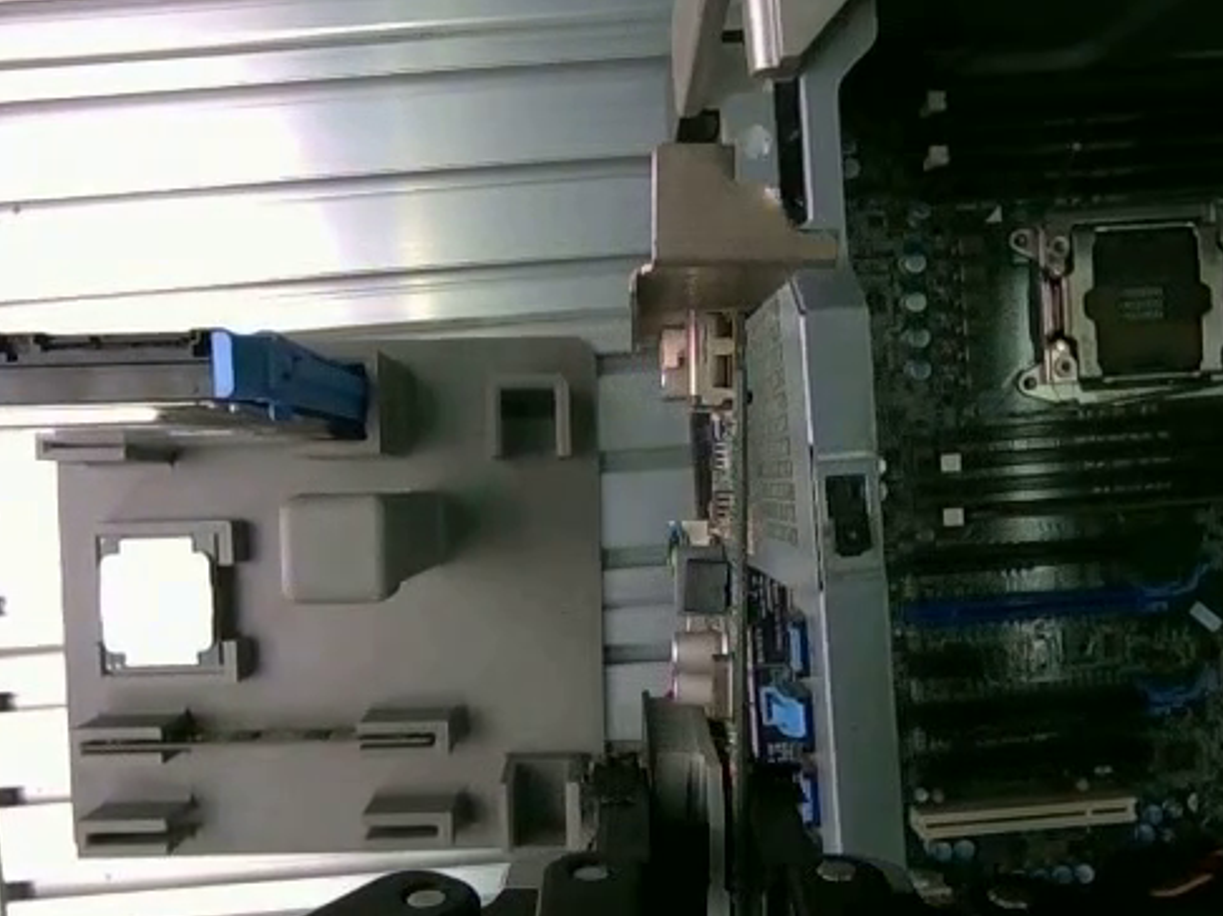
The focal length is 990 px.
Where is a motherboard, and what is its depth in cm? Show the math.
Location: (1158, 285)
Edge pixels: (1142, 70), (1182, 842)
Size in the image = sqrt((1182 - 1142)^2 + (842 - 70)^2) = 773 px
True size ≈ 30.6 cm
Depth = focal length * true size / size in the image = 990 * 30.6 / 773 = 39.2 cm
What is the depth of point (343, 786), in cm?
40.2
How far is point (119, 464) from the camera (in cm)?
39.7
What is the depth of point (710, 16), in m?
0.272
